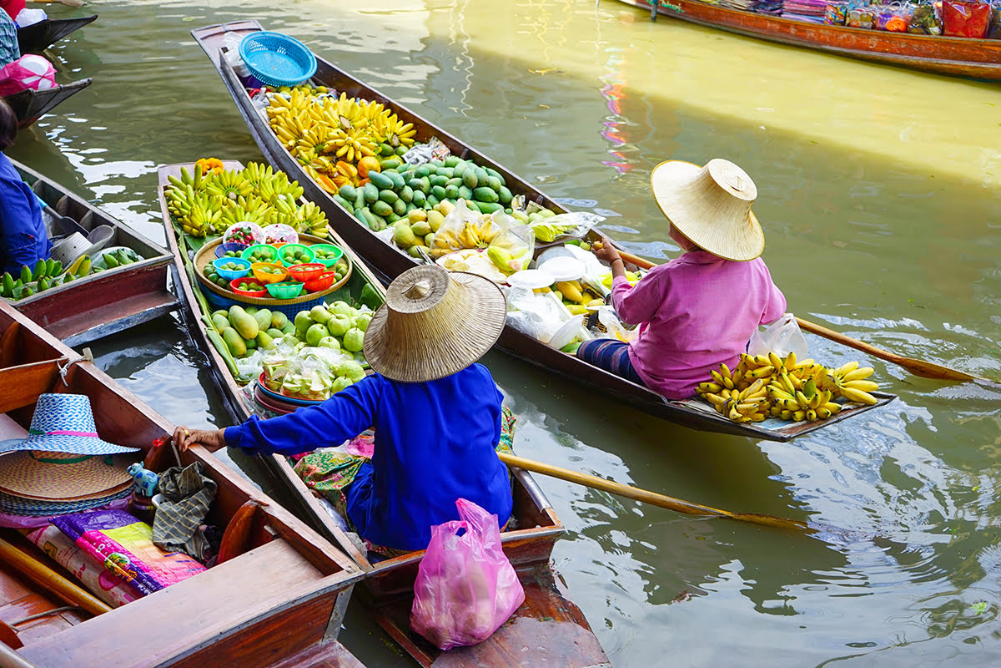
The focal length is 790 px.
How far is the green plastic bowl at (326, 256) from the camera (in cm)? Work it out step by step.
Opposite edges: (311, 251), (342, 251)
Physical span ≈ 18.2 cm
Span in pixels = 342 − 311 = 31 px
Distance from the camera = focal length × physical span / span in pixels = 790 × 18.2 / 31 = 463.8 cm
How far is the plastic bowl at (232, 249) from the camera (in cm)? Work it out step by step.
Opposite edges: (214, 251), (248, 246)
Physical span ≈ 20.5 cm
Span in pixels = √((248 − 214)² + (251 − 246)²) = 34 px
Distance from the camera = focal length × physical span / span in pixels = 790 × 20.5 / 34 = 476.3 cm
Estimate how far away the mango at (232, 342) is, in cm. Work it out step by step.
Opposite edges: (227, 327), (242, 357)
Physical span ≈ 17.5 cm
Span in pixels = √((242 − 227)² + (357 − 327)²) = 34 px
Distance from the camera = focal length × physical span / span in pixels = 790 × 17.5 / 34 = 406.6 cm
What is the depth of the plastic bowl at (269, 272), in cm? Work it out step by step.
Opposite edges: (253, 274), (287, 268)
Physical span ≈ 19.0 cm
Span in pixels = √((287 − 253)² + (274 − 268)²) = 35 px
Distance from the camera = focal length × physical span / span in pixels = 790 × 19.0 / 35 = 428.9 cm
